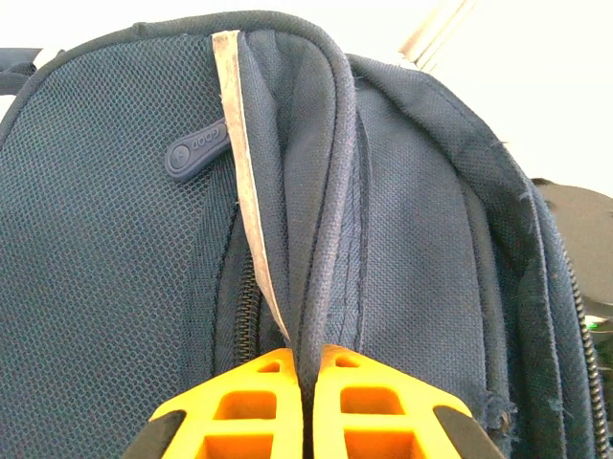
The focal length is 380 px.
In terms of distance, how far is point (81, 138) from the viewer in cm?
12.7

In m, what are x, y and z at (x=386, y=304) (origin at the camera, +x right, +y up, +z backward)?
(0.024, -0.022, -0.109)

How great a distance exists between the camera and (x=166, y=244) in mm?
115

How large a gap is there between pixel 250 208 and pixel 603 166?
750 millimetres

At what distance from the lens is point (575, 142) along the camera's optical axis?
64.6cm

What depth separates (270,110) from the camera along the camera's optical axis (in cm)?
10.5

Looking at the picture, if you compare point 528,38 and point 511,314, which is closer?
point 511,314

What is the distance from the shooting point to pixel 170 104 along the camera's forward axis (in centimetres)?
12.1

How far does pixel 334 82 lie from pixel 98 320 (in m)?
0.098

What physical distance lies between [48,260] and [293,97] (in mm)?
94

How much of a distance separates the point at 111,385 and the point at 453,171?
127mm

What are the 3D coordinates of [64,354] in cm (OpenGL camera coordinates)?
(-7.3, -3.8, -11.4)

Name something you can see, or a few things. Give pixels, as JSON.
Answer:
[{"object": "navy mesh backpack", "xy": [115, 249]}]

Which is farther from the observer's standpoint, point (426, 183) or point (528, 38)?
point (528, 38)

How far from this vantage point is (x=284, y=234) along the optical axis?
95 millimetres

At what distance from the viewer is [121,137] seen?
0.407ft

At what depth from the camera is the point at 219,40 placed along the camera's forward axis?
4.34 inches
